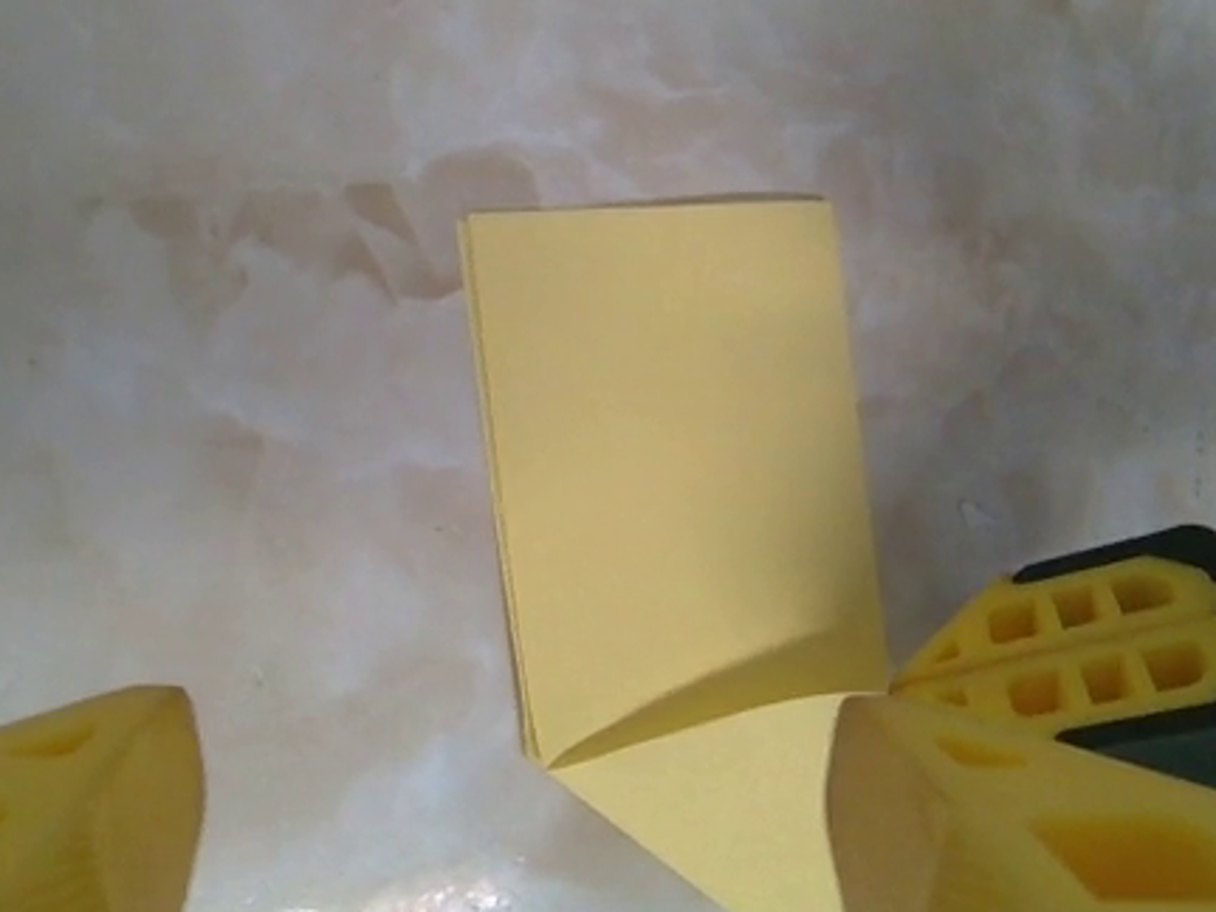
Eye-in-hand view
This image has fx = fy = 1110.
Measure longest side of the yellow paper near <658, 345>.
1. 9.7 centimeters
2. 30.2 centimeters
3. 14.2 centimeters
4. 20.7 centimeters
3.
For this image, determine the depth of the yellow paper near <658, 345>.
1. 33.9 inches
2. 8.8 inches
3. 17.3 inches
2.
